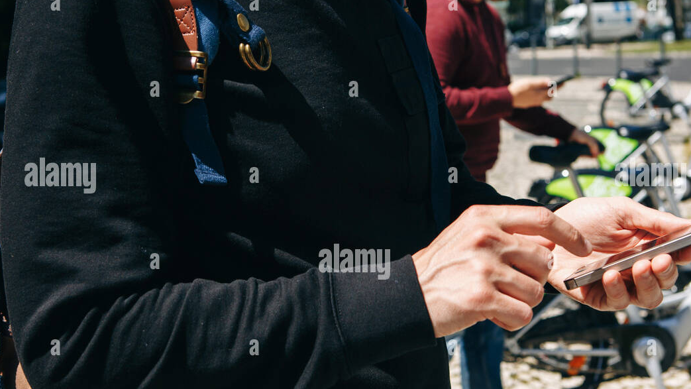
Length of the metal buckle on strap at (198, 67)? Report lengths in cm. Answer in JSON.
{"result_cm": 3.3}
